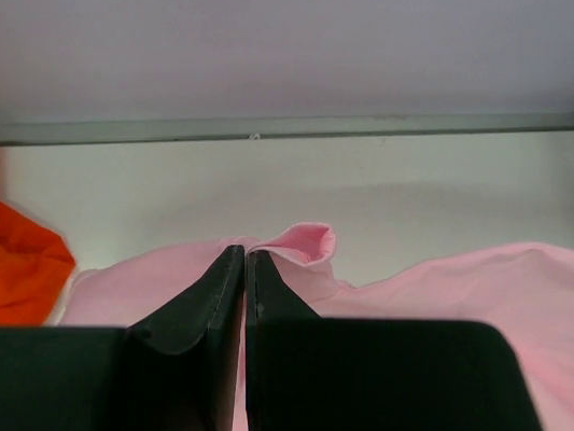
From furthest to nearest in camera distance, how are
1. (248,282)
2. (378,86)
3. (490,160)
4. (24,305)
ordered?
(490,160)
(378,86)
(24,305)
(248,282)

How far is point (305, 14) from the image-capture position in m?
0.347

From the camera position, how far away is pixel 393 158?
0.496 m

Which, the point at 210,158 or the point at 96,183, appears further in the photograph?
the point at 210,158

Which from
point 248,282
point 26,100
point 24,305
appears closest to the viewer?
point 248,282

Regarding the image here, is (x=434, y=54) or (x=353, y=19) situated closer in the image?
(x=353, y=19)

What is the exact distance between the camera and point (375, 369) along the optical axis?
0.033m

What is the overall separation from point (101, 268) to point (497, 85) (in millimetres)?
475

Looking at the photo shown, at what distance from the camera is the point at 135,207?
1.357 feet

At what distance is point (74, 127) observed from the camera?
0.433 metres

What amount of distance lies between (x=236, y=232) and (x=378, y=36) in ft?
0.753

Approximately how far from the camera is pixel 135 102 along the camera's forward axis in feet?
1.392

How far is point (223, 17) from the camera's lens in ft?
1.103

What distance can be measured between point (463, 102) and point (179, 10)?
36.1 cm

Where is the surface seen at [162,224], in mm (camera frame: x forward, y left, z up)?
(414, 125, -9)

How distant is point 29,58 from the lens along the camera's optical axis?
0.343m

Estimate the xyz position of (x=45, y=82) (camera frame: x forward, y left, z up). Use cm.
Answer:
(37.3, 22.5, 12.4)

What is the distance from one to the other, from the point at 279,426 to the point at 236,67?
1.320ft

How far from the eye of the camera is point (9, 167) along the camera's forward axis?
40.0 cm

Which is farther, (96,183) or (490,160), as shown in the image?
(490,160)

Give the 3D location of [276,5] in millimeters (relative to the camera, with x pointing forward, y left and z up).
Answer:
(333, 9, 168)

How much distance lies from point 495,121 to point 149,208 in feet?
1.456

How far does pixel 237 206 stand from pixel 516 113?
1.293 feet
